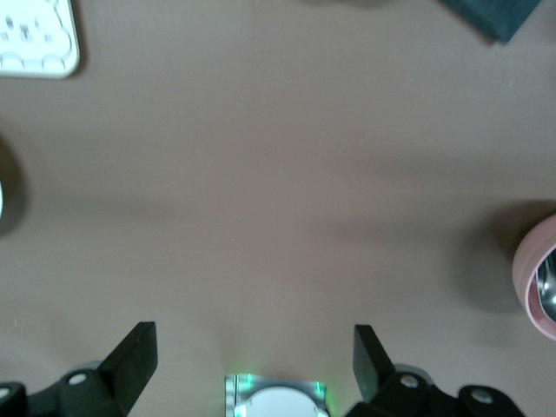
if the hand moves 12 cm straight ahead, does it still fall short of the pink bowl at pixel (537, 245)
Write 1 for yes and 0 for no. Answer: 1
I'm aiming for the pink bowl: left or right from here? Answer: right
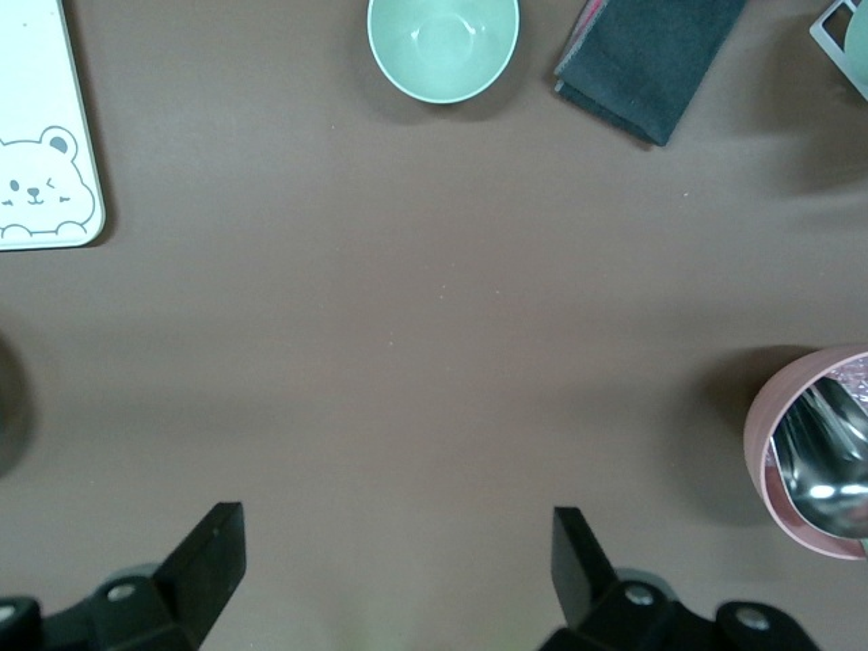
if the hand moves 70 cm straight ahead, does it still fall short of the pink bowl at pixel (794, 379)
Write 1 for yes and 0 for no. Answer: 0
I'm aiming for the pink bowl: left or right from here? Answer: right
